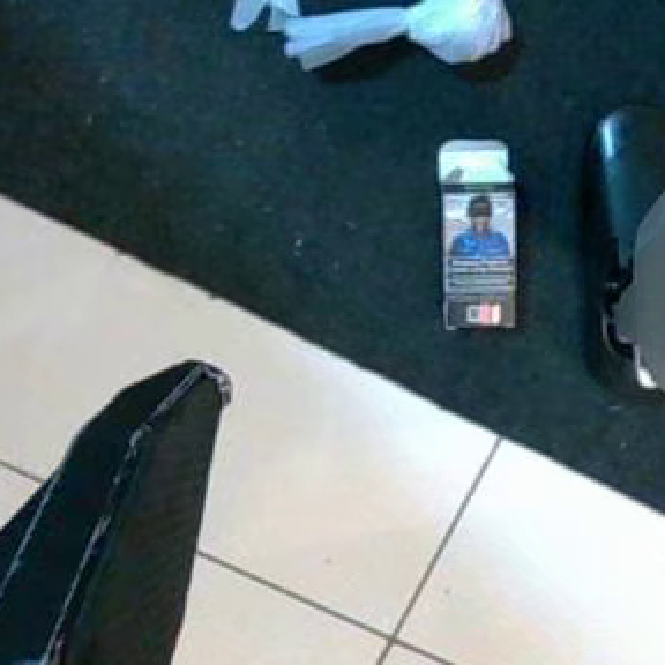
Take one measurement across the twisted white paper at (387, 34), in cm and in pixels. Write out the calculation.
Physical size ≈ 14.0 cm
Opposite edges: (287, 53), (505, 13)
Size in pixels = √((505 - 287)² + (53 - 13)²) = 222 px
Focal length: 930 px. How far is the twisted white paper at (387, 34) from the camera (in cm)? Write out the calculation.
Distance = focal length · physical size / size in pixels = 930 · 14.0 / 222 = 58.6 cm
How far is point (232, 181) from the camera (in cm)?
62.0
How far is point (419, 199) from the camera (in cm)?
61.8
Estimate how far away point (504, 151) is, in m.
0.606
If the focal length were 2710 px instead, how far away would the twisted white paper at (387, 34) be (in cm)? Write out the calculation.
Distance = focal length · physical size / size in pixels = 2710 · 14.0 / 222 = 170.9 cm
